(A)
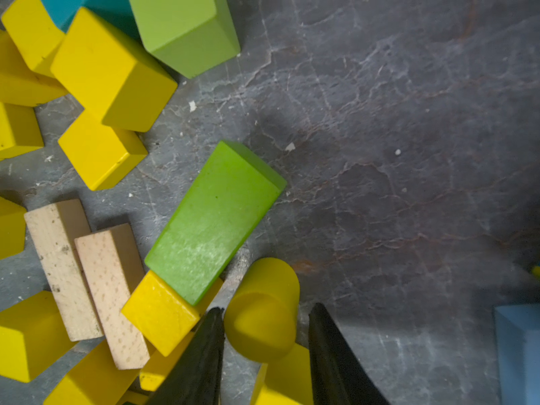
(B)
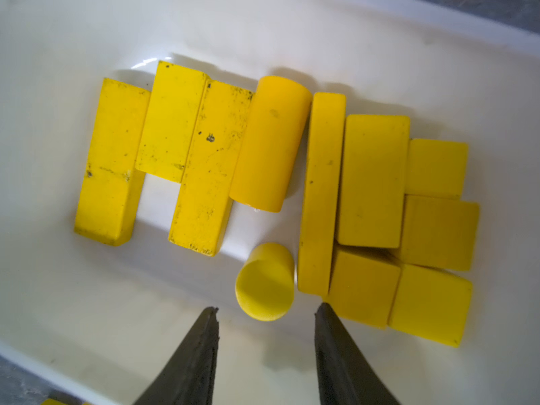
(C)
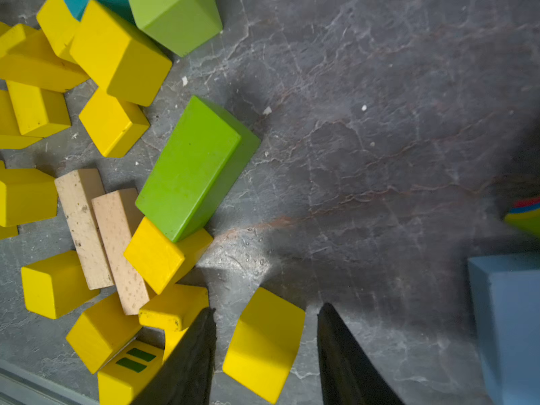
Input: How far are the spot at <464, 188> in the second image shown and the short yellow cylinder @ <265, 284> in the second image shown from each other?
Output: Approx. 106mm
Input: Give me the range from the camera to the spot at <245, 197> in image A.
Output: Approx. 86mm
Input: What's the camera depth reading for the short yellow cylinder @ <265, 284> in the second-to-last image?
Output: Approx. 114mm
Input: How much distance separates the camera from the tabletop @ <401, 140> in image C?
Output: Approx. 105mm
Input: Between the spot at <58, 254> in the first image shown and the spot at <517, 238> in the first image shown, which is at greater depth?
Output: The spot at <58, 254> in the first image shown
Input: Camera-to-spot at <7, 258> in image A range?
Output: Approx. 150mm
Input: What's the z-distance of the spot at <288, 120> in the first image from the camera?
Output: Approx. 107mm
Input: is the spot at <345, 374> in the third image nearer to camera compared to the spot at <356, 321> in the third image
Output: Yes
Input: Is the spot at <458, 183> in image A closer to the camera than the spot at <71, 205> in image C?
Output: Yes
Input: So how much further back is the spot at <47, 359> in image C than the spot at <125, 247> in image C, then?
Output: Approx. 65mm
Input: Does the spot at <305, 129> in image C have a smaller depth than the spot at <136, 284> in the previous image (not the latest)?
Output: Yes
